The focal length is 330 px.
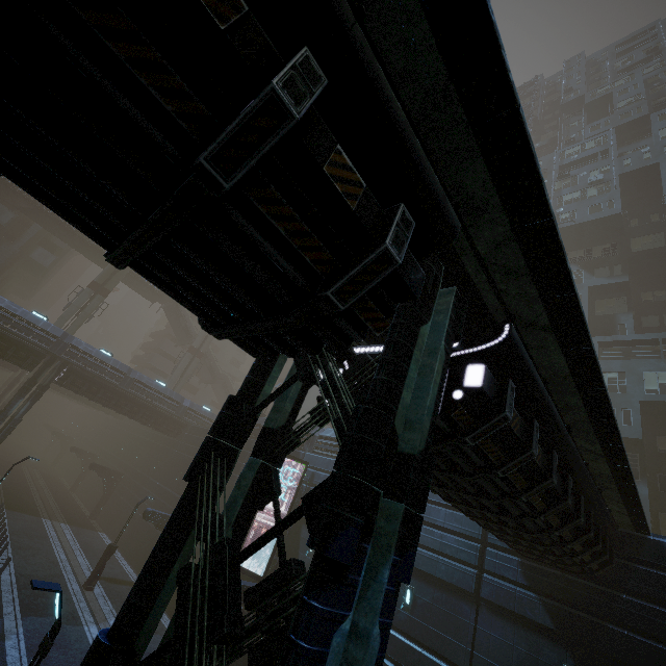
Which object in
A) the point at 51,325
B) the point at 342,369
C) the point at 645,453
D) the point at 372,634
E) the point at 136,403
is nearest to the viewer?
the point at 372,634

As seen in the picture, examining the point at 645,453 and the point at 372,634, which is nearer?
the point at 372,634

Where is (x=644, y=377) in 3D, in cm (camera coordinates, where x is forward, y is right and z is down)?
(2544, 2381, 338)

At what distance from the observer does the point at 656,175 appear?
3316 cm

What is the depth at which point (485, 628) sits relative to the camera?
12.1 m

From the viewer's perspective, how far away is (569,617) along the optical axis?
35.6 feet

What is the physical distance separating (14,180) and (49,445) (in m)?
84.8

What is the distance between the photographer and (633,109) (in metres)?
40.4

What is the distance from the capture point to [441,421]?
4.52 metres

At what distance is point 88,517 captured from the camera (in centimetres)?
3534

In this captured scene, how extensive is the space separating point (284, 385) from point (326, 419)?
1111 millimetres

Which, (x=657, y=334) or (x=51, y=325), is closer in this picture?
(x=657, y=334)

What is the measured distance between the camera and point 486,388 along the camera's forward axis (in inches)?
172

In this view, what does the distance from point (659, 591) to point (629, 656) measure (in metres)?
2.05

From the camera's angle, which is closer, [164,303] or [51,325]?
[51,325]

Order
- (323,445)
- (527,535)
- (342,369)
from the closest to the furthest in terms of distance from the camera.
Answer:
(342,369), (527,535), (323,445)

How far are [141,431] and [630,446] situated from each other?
163 ft

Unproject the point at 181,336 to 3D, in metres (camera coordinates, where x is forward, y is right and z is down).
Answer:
(50.97, -23.17, 0.56)

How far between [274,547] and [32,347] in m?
27.3

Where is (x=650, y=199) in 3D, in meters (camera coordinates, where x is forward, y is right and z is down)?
(33.72, 32.19, -13.54)

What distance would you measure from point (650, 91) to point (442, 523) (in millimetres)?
60263

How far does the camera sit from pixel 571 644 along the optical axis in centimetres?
1063

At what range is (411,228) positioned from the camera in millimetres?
3051
